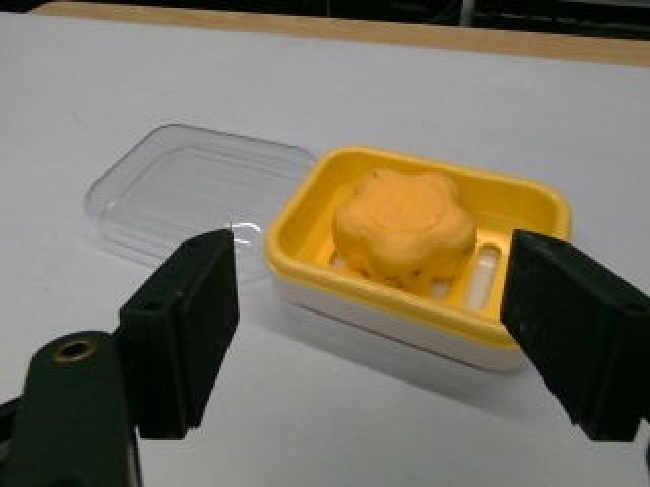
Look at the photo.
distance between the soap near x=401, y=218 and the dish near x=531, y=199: 71 mm
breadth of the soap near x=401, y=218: 62 mm
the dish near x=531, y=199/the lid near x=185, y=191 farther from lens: The lid
